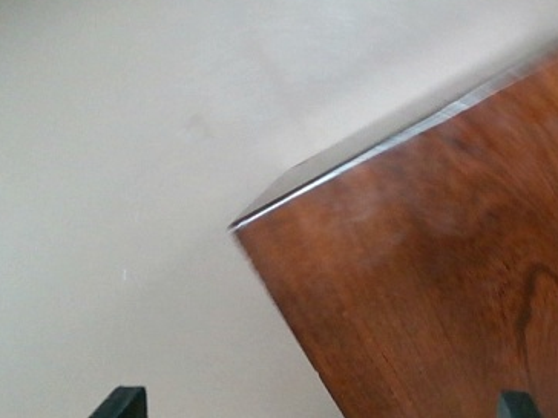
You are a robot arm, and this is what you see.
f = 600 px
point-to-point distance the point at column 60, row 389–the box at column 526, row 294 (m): 0.52
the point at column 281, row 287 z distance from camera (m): 0.39
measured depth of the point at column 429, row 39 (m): 0.53
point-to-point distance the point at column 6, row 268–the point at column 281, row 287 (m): 0.39
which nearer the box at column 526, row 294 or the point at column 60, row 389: box at column 526, row 294
